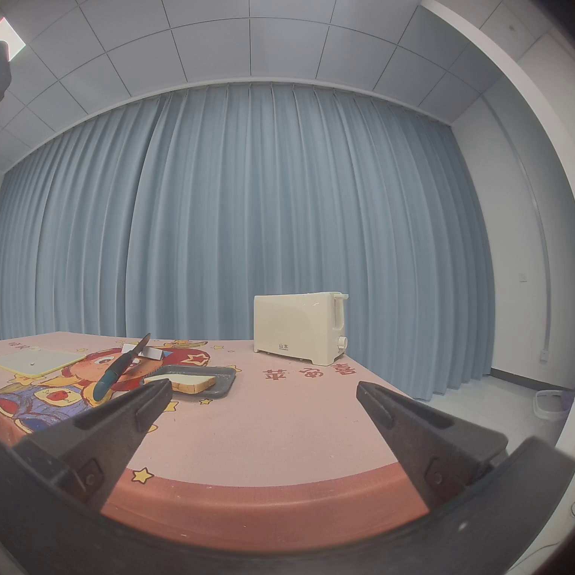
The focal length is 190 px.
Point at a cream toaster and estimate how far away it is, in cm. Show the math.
Location: (292, 325)
Edge pixels: (254, 327), (344, 329)
Size in pixels = √((344 - 254)² + (329 - 327)²) = 90 px
Physical size ≈ 23.1 cm
Distance = focal length · physical size / size in pixels = 190 · 23.1 / 90 = 48.8 cm
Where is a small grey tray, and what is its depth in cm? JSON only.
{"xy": [224, 375], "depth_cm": 35.4}
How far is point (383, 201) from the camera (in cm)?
119.7
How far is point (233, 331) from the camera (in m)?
1.155
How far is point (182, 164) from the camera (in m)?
1.231
